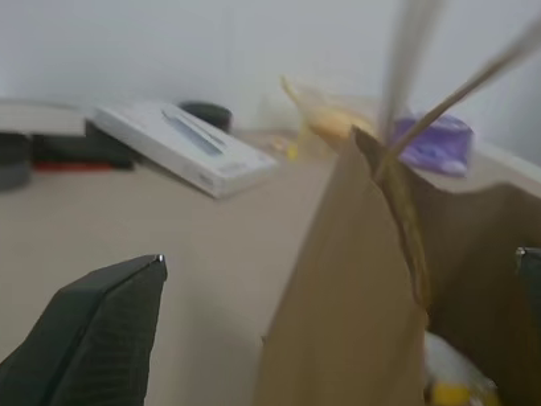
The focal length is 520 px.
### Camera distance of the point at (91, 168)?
20.0 inches

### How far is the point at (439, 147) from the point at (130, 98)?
15.9 inches

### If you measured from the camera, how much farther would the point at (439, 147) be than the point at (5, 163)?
11.0 inches

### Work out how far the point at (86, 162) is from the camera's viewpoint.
19.9 inches

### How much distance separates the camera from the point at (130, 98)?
24.9 inches

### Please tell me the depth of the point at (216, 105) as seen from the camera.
27.0 inches

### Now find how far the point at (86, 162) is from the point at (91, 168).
0.3 inches

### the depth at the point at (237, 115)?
27.8 inches

